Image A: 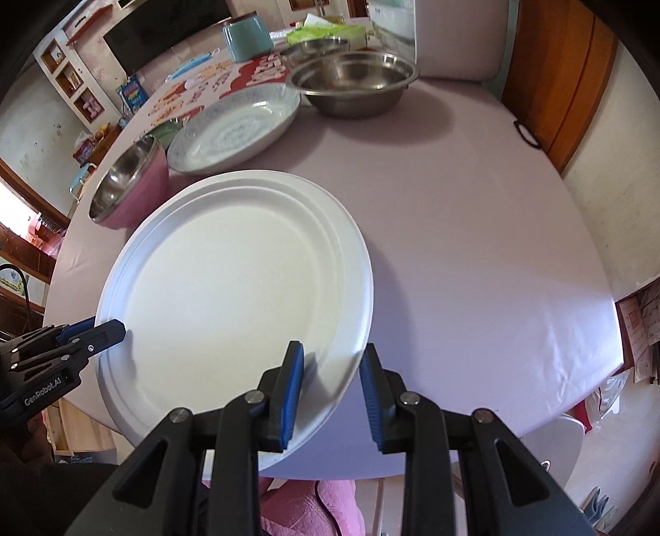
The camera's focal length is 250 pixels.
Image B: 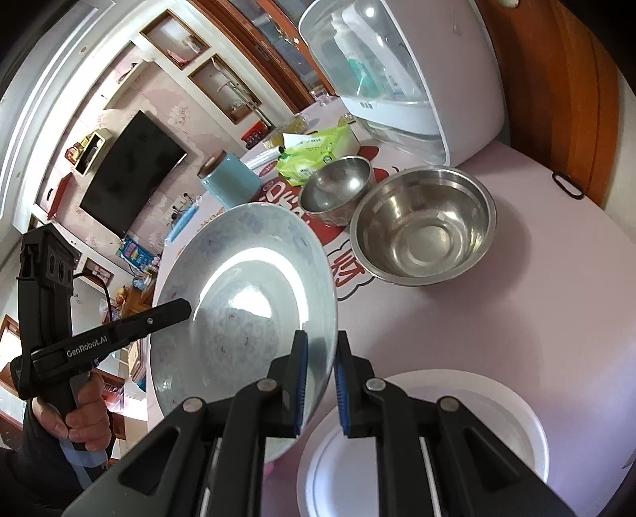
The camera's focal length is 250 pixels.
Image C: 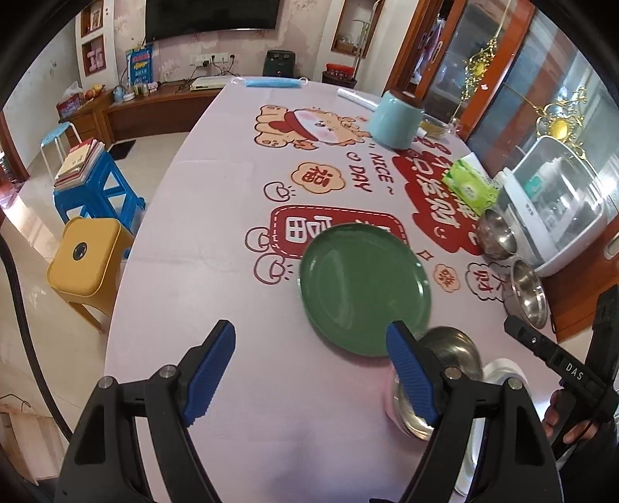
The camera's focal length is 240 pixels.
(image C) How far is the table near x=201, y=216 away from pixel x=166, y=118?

I get 1.778 m.

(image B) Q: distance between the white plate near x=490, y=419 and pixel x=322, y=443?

Close to 0.151 m.

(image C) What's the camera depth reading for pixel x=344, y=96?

It's about 0.617 m away.

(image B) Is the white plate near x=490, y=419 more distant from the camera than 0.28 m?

No

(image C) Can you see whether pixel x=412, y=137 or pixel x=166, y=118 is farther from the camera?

Farther: pixel x=166, y=118

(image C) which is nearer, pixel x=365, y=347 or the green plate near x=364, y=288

Pixel x=365, y=347 is the nearer one.

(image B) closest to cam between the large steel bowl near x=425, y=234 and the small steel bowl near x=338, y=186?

The closer one is the large steel bowl.

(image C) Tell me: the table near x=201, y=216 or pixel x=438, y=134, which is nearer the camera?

the table near x=201, y=216

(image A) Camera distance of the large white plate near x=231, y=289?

The large white plate near x=231, y=289 sits about 0.158 m away.

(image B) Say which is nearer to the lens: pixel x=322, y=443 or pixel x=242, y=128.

Should be pixel x=322, y=443.

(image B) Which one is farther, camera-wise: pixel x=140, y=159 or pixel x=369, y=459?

Probably pixel x=140, y=159.

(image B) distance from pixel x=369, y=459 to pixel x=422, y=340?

~0.124 m

